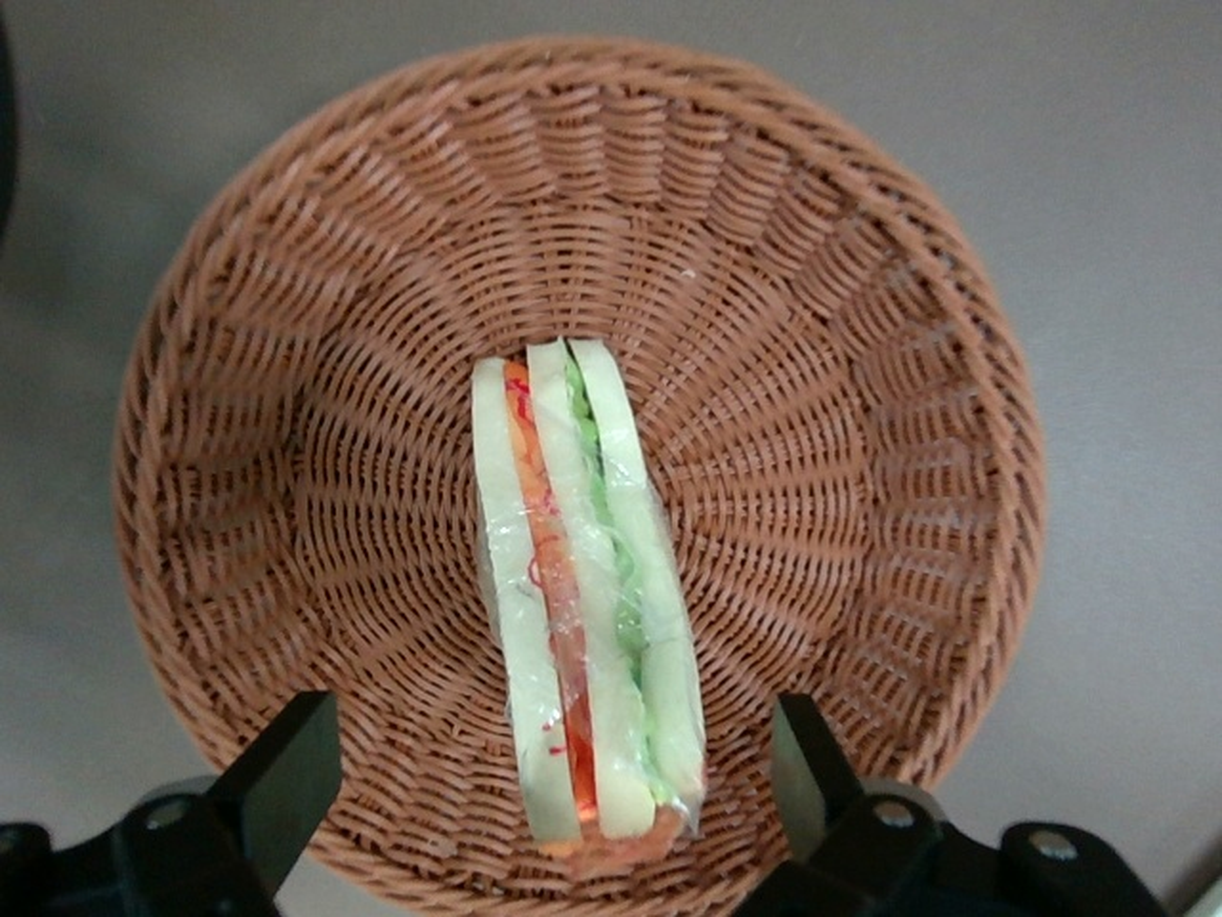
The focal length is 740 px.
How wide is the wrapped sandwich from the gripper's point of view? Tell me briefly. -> Looks like 5.0 centimetres.
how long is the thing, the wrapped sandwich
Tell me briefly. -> close to 15.3 centimetres
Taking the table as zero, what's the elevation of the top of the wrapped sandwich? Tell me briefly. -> Its top is 12.5 centimetres up.
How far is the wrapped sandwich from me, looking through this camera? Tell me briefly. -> Depth: 19.6 centimetres.
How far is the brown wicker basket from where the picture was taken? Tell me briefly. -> Somewhere near 26.5 centimetres.
